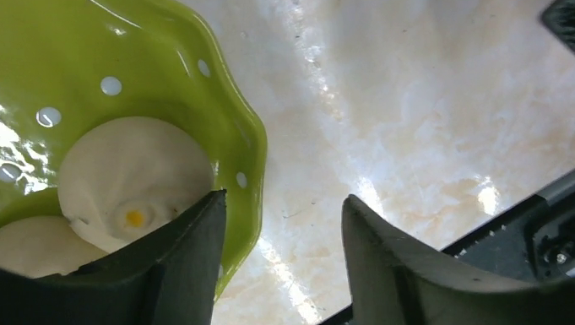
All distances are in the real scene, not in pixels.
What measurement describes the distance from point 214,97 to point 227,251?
7.7 centimetres

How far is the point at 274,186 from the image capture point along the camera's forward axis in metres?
0.196

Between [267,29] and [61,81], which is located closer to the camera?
[61,81]

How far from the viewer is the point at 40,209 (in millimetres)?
152

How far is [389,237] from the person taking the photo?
3.83 inches

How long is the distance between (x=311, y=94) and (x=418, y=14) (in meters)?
0.067

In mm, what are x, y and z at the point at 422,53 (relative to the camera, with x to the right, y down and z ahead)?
(71, -57, 192)

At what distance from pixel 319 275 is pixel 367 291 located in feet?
0.434

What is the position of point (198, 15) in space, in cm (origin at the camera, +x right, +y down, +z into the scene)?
(-3.6, -6.0, 14.6)

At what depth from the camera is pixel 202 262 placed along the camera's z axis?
111 millimetres

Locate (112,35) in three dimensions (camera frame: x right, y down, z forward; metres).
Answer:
(-0.066, -0.048, 0.134)

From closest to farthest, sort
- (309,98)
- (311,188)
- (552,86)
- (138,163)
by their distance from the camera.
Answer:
1. (138,163)
2. (309,98)
3. (311,188)
4. (552,86)

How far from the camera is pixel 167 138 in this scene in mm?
140

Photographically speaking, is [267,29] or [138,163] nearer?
[138,163]

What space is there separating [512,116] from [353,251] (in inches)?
6.66

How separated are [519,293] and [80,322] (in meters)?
0.056

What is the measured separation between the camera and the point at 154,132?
5.42 inches

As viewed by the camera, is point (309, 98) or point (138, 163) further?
point (309, 98)

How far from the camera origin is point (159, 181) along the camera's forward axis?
0.132 metres

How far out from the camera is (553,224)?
0.905 feet

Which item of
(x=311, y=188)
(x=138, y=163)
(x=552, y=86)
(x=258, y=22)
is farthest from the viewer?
(x=552, y=86)

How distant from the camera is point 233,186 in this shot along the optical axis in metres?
0.170

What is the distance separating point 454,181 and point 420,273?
0.608ft
